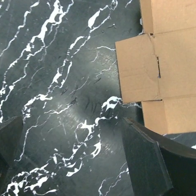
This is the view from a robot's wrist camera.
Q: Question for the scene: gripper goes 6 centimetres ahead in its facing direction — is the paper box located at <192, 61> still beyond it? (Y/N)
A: Y
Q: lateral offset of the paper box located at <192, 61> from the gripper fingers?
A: right by 16.3 centimetres
